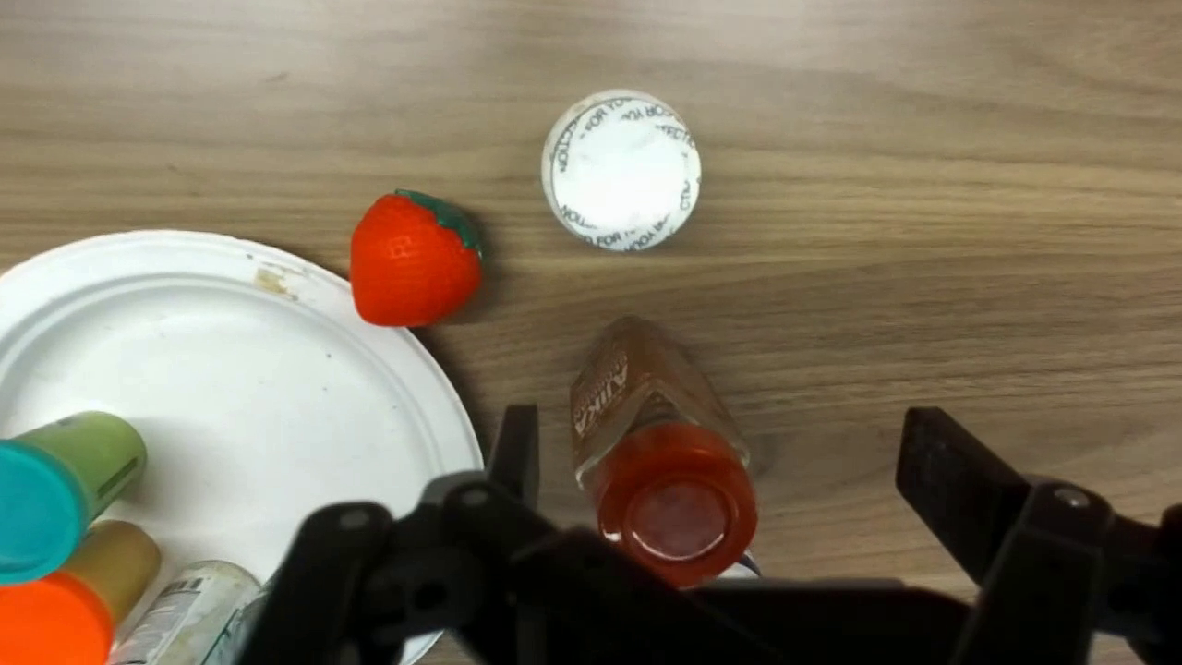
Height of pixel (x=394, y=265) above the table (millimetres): 42
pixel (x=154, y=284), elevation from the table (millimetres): 15
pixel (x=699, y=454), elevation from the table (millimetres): 107
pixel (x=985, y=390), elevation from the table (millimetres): 0
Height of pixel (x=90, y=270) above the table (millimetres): 21
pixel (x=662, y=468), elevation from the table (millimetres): 109
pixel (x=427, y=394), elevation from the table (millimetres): 18
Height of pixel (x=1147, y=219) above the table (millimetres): 0
